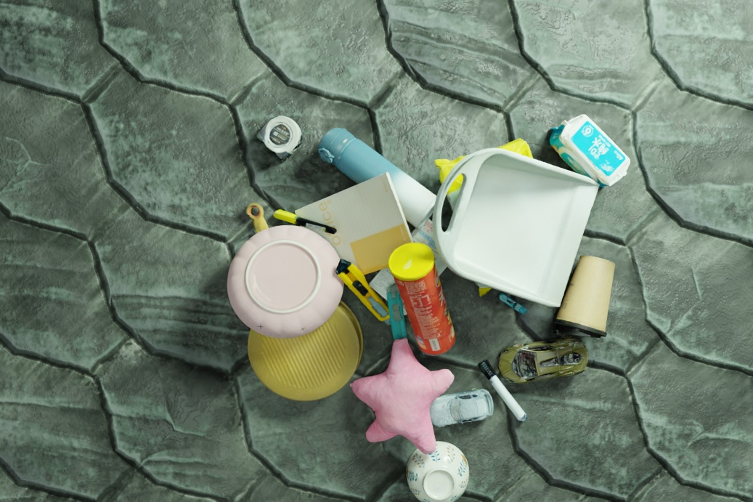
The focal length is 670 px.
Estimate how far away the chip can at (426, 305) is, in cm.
107.7
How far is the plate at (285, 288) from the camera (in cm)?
109.0
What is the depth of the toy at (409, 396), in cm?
114.8
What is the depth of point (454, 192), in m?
1.10
